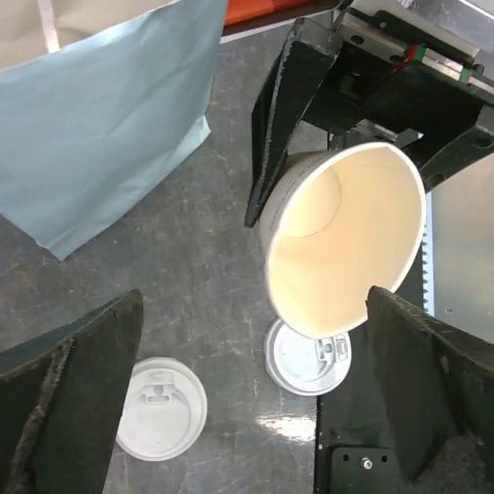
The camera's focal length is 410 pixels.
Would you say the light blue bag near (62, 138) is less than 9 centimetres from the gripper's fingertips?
Nope
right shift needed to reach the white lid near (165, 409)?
Nope
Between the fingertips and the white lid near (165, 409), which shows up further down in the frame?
The white lid near (165, 409)
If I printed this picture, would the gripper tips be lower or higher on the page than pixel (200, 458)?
Higher
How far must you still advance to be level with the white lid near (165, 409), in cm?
~4.0 centimetres
